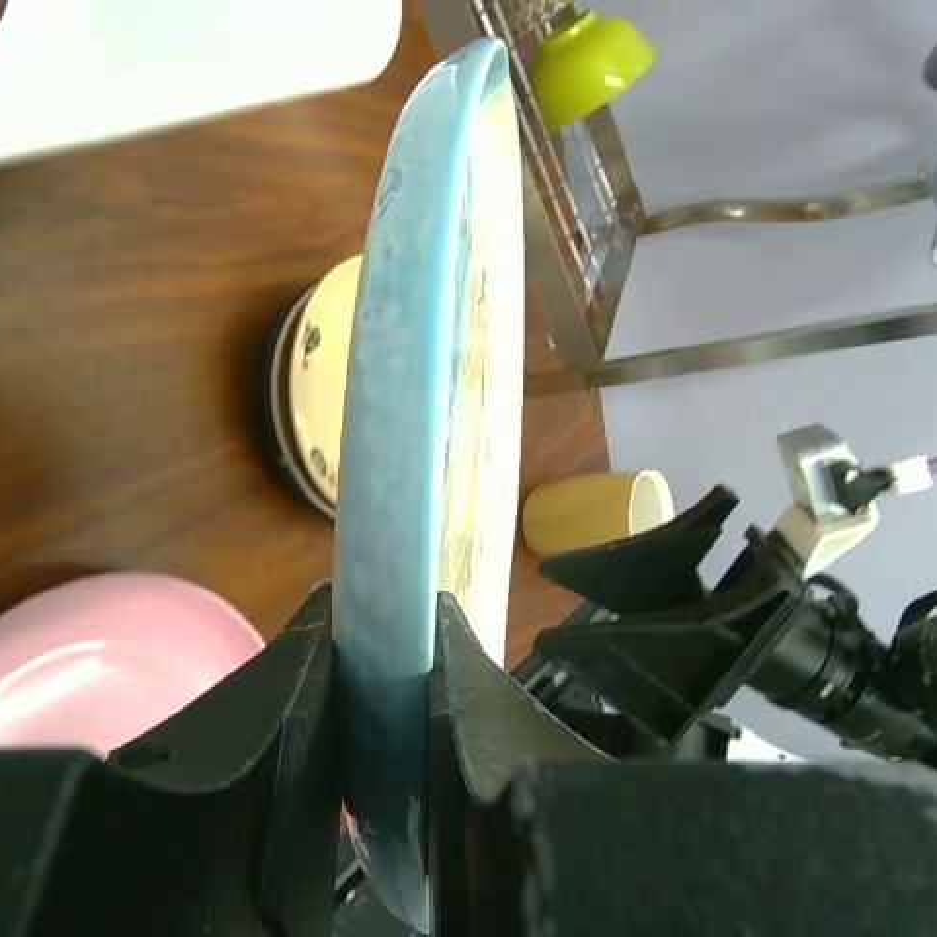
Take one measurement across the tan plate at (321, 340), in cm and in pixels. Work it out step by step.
Actual size ≈ 11.0 cm
Edge pixels: (307, 476), (328, 274)
Apparent size = √((328 − 307)² + (476 − 274)²) = 203 px
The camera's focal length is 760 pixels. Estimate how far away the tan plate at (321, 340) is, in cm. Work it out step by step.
Depth = focal length × actual size ÷ apparent size = 760 × 11.0 ÷ 203 = 41.2 cm
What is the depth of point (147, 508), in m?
0.363
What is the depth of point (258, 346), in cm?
42.5
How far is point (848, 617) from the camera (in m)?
0.388
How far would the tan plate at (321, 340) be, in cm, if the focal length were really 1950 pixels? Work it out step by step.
Depth = focal length × actual size ÷ apparent size = 1950 × 11.0 ÷ 203 = 105.7 cm
